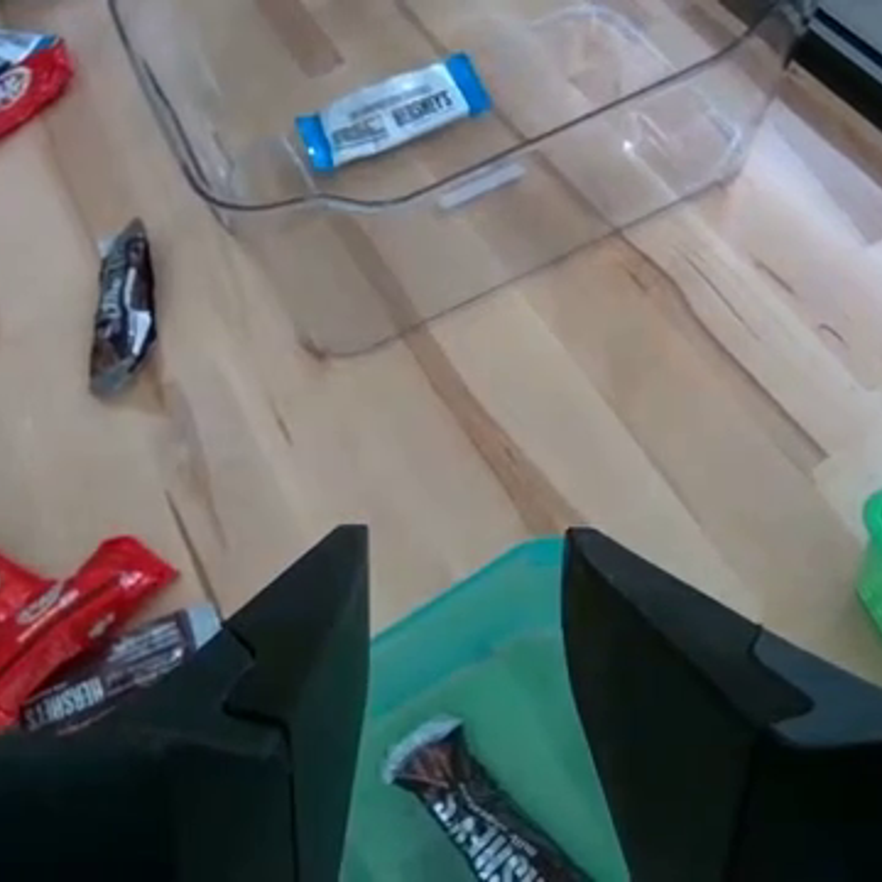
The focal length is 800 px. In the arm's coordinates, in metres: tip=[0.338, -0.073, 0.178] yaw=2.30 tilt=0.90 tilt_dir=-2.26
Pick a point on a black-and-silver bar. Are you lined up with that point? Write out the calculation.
Black-and-silver bar: at (469, 821)
Where the gripper would land if lowered vertically: (540, 760)
Gap right in the picture ≈ -0.022 m
Gap up in the picture ≈ -0.019 m
Picture right, in the arm's axes = (cos(yaw), sin(yaw)) = (cos(2.30), sin(2.30)) = (-0.666, 0.746)
Picture up, in the arm's axes = (-sin(yaw), cos(yaw)) = (-0.746, -0.666)
Move = gap right · picture right + gap up · picture up = -0.022 · (-0.666, 0.746) + (-0.019) · (-0.746, -0.666) = (0.029, -0.004) m
Goal = tip + move = (0.338, -0.073) + (0.029, -0.004) = (0.367, -0.077) m
Length of the move = √(0.029² + (-0.004)²) = 0.029 m
Lined up (within 0.02 m)? 0.029 ≥ 0.02, so no
